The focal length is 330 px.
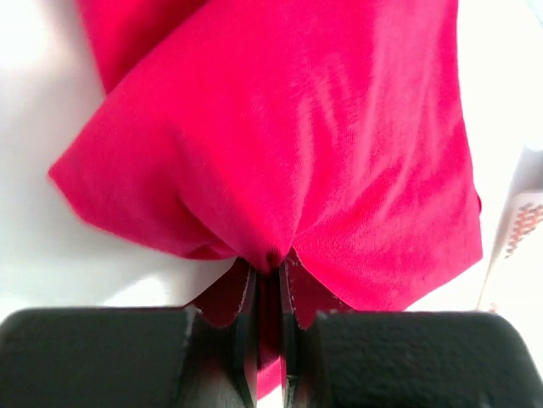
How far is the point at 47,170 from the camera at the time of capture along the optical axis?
0.370 feet

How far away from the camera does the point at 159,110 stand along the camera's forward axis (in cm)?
10.5

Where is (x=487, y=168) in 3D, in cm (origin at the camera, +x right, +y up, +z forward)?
(25.3, 4.8, 37.7)

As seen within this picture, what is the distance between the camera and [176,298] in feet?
0.507

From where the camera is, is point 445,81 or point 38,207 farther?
point 445,81

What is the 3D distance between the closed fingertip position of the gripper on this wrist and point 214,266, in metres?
0.028

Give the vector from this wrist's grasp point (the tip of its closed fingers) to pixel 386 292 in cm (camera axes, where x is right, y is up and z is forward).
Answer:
(6.8, -2.8, 3.6)

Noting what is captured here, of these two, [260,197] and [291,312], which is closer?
[291,312]

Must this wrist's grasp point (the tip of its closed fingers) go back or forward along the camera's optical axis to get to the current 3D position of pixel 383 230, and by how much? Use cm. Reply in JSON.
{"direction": "forward", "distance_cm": 2.7}

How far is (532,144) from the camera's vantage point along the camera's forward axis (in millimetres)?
473

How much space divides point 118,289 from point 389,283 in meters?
0.138

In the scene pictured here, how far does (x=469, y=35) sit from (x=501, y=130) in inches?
6.07

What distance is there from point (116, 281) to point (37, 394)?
115mm

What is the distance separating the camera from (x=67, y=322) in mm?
34

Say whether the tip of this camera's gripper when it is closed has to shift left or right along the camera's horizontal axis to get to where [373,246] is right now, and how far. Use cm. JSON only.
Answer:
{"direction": "right", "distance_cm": 5.7}

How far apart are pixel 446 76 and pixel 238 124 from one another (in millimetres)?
163

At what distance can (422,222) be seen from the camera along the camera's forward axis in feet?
0.638

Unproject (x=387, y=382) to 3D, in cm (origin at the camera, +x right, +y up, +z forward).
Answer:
(1.1, -1.5, 3.0)

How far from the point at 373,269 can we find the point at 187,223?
0.104 m

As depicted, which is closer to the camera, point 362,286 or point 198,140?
point 198,140

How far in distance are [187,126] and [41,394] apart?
0.293ft

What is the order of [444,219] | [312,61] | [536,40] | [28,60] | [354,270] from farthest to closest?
[536,40] → [444,219] → [354,270] → [312,61] → [28,60]

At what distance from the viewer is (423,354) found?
1.21 inches

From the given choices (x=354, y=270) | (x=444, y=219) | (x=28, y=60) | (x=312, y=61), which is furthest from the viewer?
(x=444, y=219)

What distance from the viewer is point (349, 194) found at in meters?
0.157

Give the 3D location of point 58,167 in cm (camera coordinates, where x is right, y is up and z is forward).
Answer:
(-6.6, 1.4, 10.7)

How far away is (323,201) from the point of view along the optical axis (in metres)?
0.146
